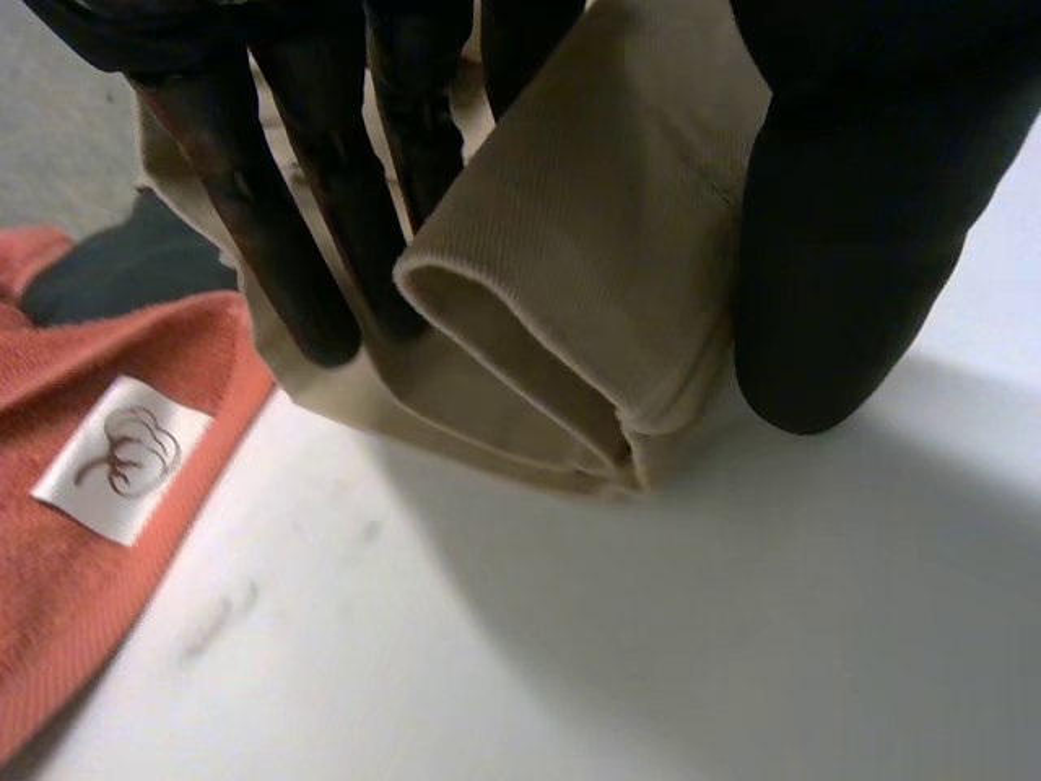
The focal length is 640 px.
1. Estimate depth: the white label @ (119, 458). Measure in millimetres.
199mm
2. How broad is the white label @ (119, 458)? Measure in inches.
1.3in
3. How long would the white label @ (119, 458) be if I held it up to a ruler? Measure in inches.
1.9in
